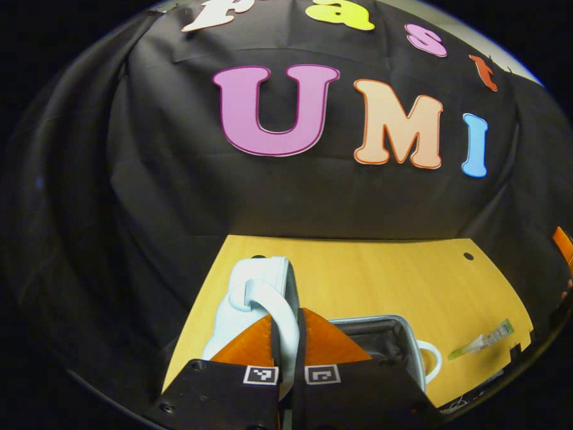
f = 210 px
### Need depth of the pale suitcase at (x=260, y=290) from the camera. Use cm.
12.6

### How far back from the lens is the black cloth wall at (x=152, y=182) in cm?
55.6

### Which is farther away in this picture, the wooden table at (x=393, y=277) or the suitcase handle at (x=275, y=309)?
wooden table

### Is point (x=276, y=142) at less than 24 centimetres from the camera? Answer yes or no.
No.

